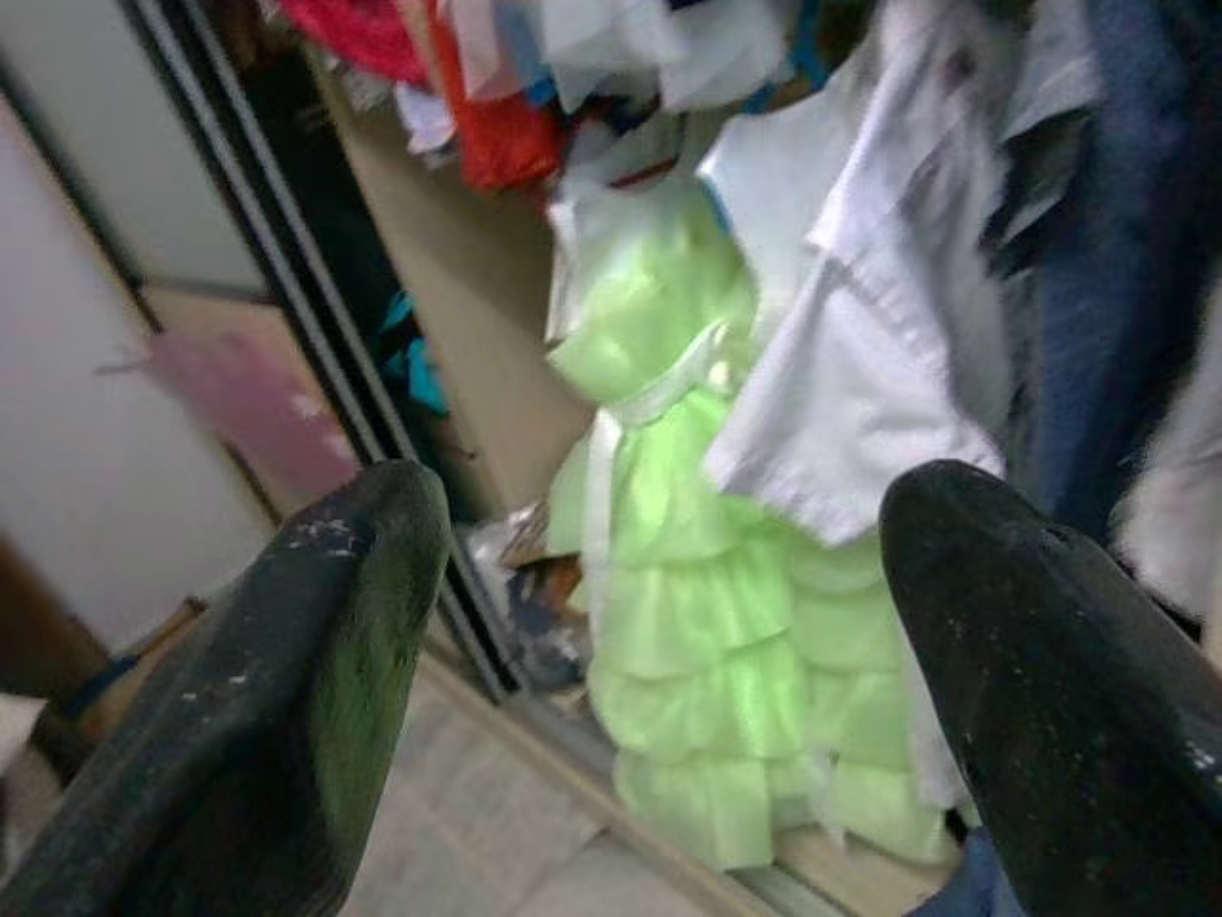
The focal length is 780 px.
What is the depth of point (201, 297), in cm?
82.4
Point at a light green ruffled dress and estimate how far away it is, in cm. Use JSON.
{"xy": [749, 682], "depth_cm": 56.8}
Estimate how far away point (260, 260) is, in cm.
71.2
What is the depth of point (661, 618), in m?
0.587
